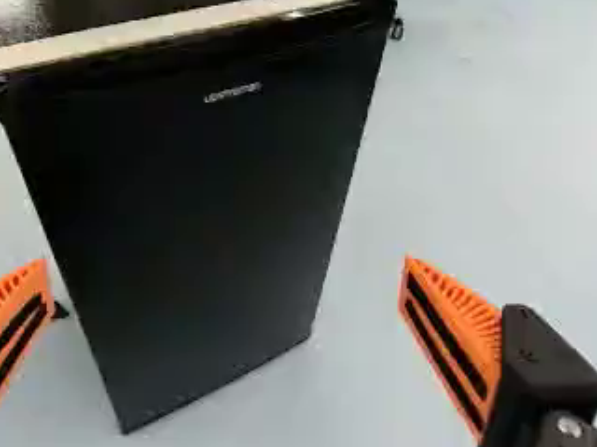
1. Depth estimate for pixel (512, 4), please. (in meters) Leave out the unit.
2.74
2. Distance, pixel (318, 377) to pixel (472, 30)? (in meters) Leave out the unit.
2.12
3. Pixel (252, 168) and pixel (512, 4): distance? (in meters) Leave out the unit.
2.82
